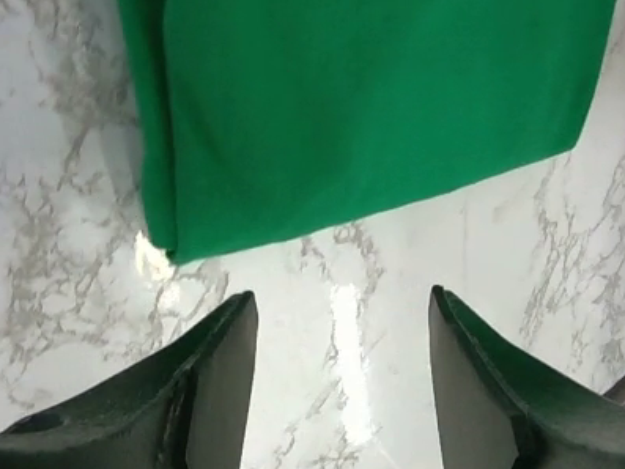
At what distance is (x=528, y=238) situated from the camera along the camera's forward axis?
33.0 cm

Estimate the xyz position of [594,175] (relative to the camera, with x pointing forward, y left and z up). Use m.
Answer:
(0.349, -0.164, 0.034)

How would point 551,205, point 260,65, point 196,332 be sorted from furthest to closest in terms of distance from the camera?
point 551,205
point 260,65
point 196,332

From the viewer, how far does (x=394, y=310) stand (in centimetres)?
28.4

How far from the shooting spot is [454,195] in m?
0.280

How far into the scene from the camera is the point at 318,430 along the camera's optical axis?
283mm

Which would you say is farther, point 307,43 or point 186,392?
point 307,43

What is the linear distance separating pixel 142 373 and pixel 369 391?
21.5 cm

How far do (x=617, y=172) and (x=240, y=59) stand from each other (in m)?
0.284

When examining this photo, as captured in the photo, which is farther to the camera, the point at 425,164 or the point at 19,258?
the point at 425,164

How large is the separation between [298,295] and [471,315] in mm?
126

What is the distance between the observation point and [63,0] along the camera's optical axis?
0.522 feet

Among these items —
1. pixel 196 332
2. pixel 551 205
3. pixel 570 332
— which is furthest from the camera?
pixel 570 332

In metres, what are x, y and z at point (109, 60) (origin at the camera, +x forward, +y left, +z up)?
(0.171, 0.056, 0.048)

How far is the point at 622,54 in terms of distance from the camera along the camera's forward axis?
0.321 m

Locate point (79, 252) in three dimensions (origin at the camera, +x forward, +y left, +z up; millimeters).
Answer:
(186, 69, -5)

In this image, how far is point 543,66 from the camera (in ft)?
0.798

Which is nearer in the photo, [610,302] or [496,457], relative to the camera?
[496,457]

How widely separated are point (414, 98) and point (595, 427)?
0.154 m

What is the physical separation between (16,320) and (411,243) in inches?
6.31

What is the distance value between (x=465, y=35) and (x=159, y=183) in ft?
0.379

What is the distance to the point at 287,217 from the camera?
198mm

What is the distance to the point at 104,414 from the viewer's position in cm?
7.7
